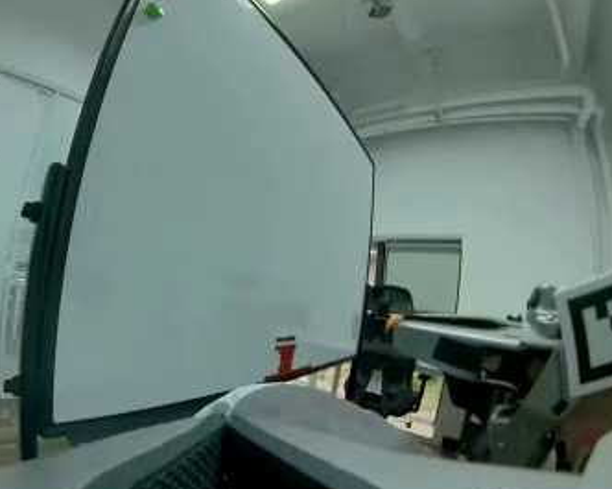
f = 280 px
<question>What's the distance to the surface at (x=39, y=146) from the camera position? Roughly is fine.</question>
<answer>Approx. 5 ft.</answer>
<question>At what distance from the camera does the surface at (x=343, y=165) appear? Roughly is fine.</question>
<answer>Approx. 3 ft.</answer>
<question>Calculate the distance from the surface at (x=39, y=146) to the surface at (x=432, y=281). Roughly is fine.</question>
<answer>Approx. 11 ft.</answer>
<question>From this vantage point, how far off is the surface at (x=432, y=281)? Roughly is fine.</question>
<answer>Approx. 9 ft.</answer>
